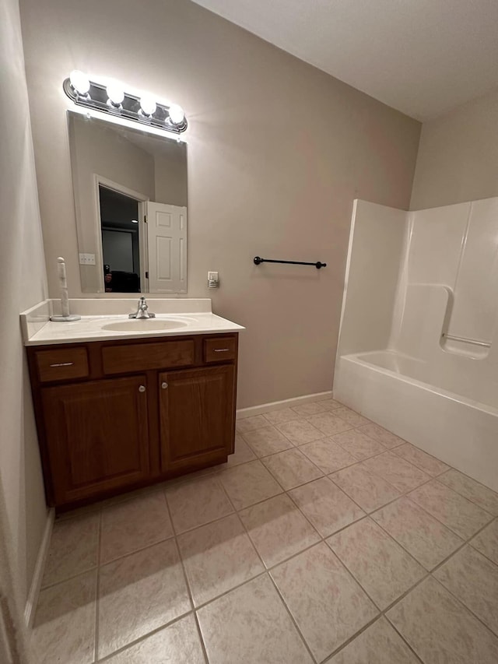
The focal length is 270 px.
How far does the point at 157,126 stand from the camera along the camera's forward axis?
1.42 meters

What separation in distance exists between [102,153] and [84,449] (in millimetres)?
1417

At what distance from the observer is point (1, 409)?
70cm

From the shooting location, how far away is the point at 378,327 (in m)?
2.51

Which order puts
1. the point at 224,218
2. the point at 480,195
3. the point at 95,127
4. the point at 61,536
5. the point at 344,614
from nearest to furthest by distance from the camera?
the point at 344,614 < the point at 61,536 < the point at 95,127 < the point at 224,218 < the point at 480,195

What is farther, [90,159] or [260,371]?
[260,371]

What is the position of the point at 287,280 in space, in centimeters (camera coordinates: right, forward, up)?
(29, 199, 38)

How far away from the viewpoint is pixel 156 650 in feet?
2.55

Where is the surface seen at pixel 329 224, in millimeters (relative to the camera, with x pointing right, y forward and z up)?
(622, 2057, 829)

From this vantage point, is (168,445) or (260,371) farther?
(260,371)

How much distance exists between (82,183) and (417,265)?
257cm

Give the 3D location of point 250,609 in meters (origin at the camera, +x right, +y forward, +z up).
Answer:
(0.00, 0.88, -0.92)

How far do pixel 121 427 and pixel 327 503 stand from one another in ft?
3.44

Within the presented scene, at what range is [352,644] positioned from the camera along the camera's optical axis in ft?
2.65

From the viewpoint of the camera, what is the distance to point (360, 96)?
1961 mm

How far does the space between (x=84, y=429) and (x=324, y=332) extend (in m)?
1.81

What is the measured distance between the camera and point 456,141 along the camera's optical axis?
2.10 metres

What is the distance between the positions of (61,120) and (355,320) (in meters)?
2.32

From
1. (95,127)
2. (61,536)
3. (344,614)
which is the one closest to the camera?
(344,614)

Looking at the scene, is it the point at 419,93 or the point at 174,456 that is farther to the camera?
the point at 419,93

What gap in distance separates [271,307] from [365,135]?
4.95 feet

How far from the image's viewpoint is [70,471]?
1102 mm

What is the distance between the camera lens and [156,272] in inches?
61.6
